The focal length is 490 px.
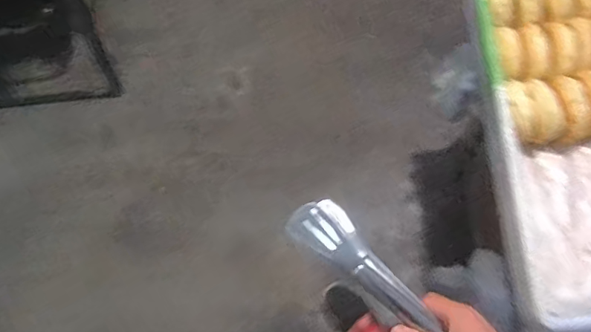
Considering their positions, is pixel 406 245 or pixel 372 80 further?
pixel 372 80

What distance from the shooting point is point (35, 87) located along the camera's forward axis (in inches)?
80.24

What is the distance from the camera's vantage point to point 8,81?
2041 mm

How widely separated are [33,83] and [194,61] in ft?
1.94

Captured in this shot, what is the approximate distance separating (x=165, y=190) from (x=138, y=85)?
16.66 inches

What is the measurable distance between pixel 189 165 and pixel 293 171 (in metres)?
0.38

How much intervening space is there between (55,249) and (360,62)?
125.0 centimetres

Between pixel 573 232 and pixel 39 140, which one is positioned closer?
pixel 573 232

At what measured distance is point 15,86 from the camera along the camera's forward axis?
6.700ft

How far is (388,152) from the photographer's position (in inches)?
74.72

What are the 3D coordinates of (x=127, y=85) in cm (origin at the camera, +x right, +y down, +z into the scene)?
(-61.3, -30.9, 198.5)

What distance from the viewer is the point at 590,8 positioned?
73.4 cm

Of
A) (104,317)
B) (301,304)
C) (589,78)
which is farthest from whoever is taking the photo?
(104,317)

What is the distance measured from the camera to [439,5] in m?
1.75

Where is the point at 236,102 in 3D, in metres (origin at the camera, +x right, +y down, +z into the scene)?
(-0.213, -0.247, 1.957)

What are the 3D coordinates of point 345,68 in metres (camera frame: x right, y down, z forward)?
(0.200, -0.382, 1.902)

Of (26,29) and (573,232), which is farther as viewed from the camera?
(26,29)

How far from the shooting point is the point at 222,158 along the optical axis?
1.96m

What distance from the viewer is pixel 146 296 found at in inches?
71.50

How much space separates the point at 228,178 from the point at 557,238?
4.602ft

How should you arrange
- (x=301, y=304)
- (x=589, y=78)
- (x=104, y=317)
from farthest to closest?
1. (x=104, y=317)
2. (x=301, y=304)
3. (x=589, y=78)

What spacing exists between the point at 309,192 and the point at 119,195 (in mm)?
676

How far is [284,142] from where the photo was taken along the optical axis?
198.6 cm
